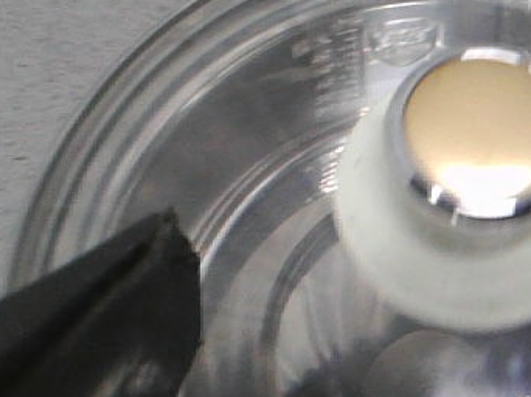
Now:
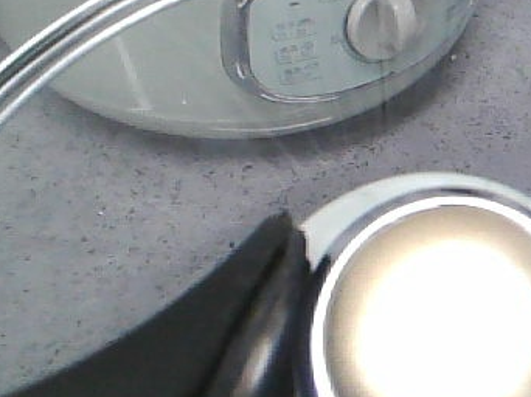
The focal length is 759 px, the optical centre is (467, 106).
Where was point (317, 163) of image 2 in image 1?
out of view
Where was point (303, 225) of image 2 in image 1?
moved
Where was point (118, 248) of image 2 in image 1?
out of view
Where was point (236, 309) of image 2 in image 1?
on the gripper
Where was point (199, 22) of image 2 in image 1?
out of view
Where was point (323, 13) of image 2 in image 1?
out of view
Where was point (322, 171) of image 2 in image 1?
out of view
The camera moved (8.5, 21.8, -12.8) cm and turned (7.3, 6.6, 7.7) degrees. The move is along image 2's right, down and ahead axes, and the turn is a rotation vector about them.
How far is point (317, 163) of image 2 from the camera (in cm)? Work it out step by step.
In image 1: out of view, so can't triangulate
Depth by eye ≈ 36.4 cm
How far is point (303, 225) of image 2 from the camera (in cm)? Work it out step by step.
In image 1: it moved, so can't triangulate
Depth by eye ≈ 12.1 cm
